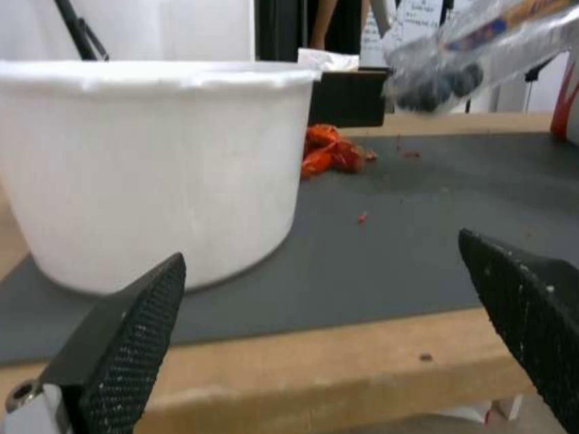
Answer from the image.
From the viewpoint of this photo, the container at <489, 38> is 12.8 inches away.
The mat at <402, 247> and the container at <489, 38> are 8.4 inches apart.
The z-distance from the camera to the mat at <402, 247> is 9.2 inches.
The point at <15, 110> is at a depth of 5.7 inches.
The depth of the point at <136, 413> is 3.2 inches.
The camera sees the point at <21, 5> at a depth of 23.8 inches.
